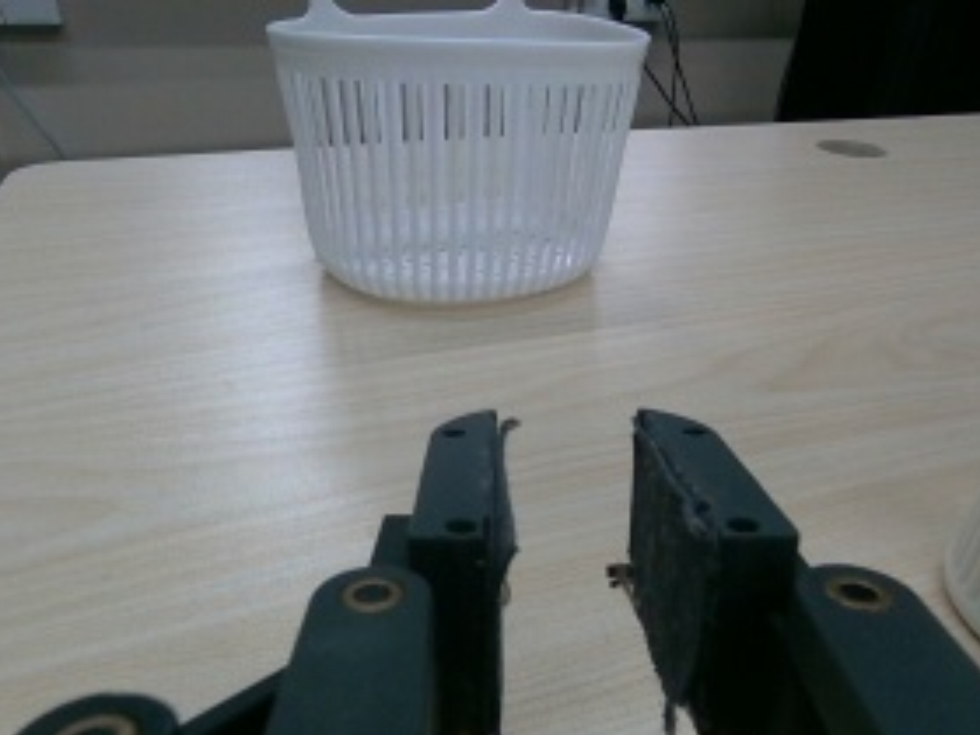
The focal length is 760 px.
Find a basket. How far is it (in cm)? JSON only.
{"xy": [460, 110], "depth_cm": 25.4}
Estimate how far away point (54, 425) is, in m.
0.22
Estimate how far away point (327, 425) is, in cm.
23.0
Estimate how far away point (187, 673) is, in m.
0.15
